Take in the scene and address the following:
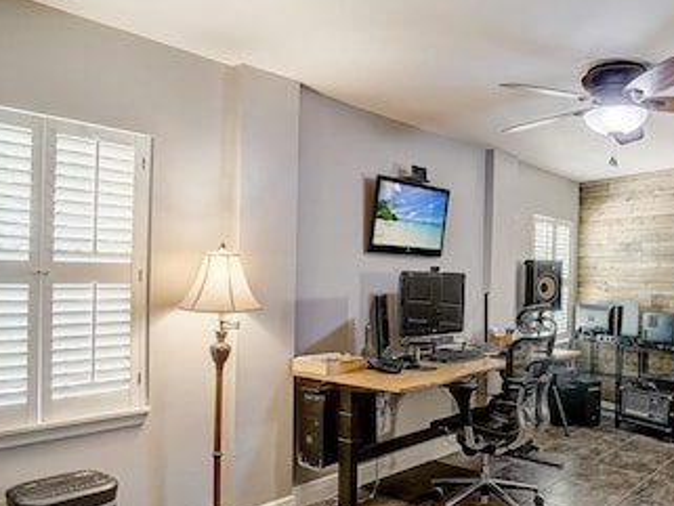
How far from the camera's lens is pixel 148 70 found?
302 cm

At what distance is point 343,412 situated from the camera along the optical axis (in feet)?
10.3

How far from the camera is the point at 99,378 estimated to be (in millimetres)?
2790

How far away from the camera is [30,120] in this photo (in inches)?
105

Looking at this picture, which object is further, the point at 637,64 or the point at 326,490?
the point at 326,490

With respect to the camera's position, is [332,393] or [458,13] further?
[332,393]

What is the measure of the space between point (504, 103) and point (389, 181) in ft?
3.09

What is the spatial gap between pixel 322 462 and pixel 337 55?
225 centimetres

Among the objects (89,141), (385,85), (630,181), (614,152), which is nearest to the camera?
(89,141)

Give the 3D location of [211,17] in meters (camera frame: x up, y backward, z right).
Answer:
(1.03, -2.70, -0.52)

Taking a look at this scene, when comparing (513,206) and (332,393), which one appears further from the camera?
(513,206)

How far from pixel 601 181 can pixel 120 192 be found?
4.68m

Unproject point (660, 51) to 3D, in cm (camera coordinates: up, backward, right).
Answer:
(96, -248, 155)

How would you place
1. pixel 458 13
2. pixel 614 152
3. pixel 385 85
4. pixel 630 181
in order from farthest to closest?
pixel 630 181 > pixel 614 152 > pixel 385 85 > pixel 458 13

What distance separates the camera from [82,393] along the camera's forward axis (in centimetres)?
274

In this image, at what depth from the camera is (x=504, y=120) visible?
152 inches

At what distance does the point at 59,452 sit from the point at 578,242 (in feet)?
16.6

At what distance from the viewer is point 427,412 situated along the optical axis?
163 inches

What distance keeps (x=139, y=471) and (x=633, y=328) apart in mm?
4304

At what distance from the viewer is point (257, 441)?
3182 mm

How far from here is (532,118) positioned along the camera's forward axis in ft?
12.4

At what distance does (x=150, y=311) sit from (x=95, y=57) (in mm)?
1199

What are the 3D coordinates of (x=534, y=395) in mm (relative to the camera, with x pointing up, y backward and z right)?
(-888, -3202, 1232)
